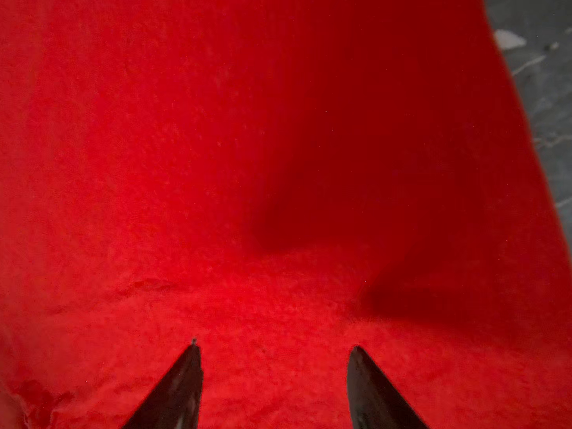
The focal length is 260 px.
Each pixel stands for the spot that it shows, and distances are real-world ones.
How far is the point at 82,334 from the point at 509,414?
25.6 centimetres

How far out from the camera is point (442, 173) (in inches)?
3.53

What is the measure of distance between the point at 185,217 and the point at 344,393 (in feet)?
0.361

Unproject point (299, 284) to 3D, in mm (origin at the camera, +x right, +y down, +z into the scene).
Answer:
(5, 29, 120)

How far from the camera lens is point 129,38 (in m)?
0.115

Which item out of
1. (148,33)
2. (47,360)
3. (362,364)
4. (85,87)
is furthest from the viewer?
(47,360)

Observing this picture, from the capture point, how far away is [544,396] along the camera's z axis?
0.322 ft

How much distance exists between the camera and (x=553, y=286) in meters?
0.088

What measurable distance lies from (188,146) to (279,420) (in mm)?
143

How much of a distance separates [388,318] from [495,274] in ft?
0.130

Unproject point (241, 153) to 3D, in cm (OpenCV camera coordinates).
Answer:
(-1.9, -2.5, 11.2)

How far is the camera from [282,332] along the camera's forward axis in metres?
0.130

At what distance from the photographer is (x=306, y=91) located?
0.316 ft

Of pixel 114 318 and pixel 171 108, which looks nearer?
pixel 171 108

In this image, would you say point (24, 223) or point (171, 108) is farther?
point (24, 223)

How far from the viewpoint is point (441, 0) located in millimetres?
78

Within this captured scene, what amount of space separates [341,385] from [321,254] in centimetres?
6.2

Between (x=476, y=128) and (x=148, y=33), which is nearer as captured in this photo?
(x=476, y=128)

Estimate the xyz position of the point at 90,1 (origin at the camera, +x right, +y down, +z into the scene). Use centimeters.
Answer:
(-9.1, -9.3, 11.7)

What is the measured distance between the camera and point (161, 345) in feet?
0.542

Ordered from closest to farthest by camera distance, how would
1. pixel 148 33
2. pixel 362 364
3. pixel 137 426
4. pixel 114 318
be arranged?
pixel 137 426, pixel 362 364, pixel 148 33, pixel 114 318

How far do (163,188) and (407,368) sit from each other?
0.135m

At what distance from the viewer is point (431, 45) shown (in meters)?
0.081
